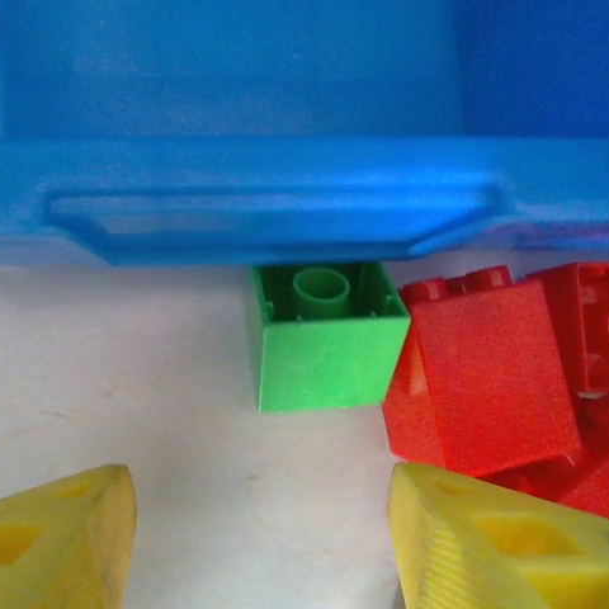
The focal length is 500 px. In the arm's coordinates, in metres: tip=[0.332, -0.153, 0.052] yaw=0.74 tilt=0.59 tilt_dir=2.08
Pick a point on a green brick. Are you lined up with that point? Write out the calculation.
Green brick: pixel (327, 336)
Spot straight below the gripper: (239, 456)
Offset right in the image ~ 0.015 m
Offset up in the image ~ 0.028 m
Image right, in the arm's axes = (cos(yaw), sin(yaw)) = (cos(0.74), sin(0.74)) = (0.738, 0.674)
Image up, in the arm's axes = (-sin(yaw), cos(yaw)) = (-0.674, 0.738)
Move = offset right * image right + offset up * image up = 0.015 * (0.738, 0.674) + 0.028 * (-0.674, 0.738) = (-0.008, 0.031) m
New position = tip + move = (0.332, -0.153) + (-0.008, 0.031) = (0.324, -0.122) m
Distance to move = sqrt((-0.008)**2 + 0.031**2) = 0.032 m
Lined up (within 0.02 m)? 0.032 >= 0.02, so no
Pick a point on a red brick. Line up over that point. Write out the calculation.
Red brick: pixel (481, 374)
Spot straight below the gripper: (239, 456)
Offset right in the image ~ 0.049 m
Offset up in the image ~ 0.020 m
Image right, in the arm's axes = (cos(yaw), sin(yaw)) = (cos(0.74), sin(0.74)) = (0.738, 0.674)
Image up, in the arm's axes = (-sin(yaw), cos(yaw)) = (-0.674, 0.738)
Move = offset right * image right + offset up * image up = 0.049 * (0.738, 0.674) + 0.020 * (-0.674, 0.738) = (0.023, 0.048) m
New position = tip + move = (0.332, -0.153) + (0.023, 0.048) = (0.355, -0.105) m
Distance to move = sqrt(0.023**2 + 0.048**2) = 0.053 m
Already lined up (within 0.02 m)? 0.053 >= 0.02, so no
